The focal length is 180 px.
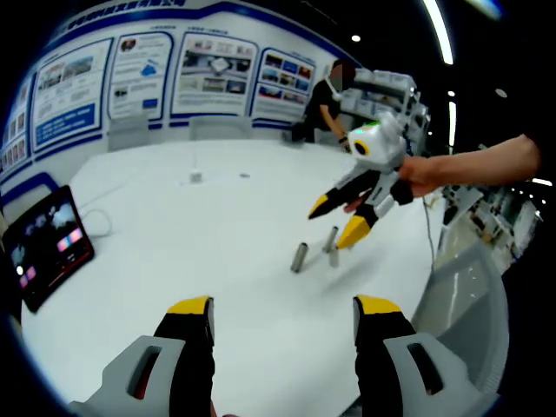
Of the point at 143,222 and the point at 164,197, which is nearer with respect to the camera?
the point at 143,222

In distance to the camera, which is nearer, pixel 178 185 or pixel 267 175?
pixel 178 185

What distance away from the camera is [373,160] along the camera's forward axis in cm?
22.9

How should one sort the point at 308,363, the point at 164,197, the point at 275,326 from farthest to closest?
the point at 164,197 → the point at 275,326 → the point at 308,363

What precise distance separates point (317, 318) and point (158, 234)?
0.31 m

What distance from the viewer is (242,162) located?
28.05 inches

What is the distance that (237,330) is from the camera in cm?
19.0

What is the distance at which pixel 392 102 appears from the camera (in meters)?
2.61

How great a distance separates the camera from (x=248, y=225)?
1.234 ft

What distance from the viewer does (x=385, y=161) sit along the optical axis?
0.21m

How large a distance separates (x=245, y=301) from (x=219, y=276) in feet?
0.18

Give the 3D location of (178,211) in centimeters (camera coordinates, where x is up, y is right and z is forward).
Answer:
(0.2, -22.6, 36.5)

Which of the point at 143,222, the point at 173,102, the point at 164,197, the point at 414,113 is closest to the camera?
the point at 143,222

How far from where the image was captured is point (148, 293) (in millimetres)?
192

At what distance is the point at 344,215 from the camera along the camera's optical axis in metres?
0.50

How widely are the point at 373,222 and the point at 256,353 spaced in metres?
0.22

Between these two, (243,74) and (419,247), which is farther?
(243,74)

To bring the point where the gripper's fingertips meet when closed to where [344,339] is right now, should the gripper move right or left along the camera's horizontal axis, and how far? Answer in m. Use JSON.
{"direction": "right", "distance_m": 0.083}

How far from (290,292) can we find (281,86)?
8.610 ft

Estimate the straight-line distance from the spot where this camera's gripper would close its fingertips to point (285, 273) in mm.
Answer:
177

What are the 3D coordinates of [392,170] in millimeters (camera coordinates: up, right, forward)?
(59, 157, 222)

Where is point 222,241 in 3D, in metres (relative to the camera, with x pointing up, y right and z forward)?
(-0.053, -0.105, 0.319)

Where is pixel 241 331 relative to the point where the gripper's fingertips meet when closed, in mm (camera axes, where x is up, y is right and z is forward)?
(-88, -52, 74)

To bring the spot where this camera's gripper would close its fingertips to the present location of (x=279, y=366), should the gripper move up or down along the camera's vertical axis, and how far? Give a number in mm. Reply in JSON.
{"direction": "down", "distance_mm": 119}

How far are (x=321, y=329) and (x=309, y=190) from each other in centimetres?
44.9

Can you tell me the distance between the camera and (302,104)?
248.1 cm

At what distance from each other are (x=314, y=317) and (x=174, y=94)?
2.21 meters
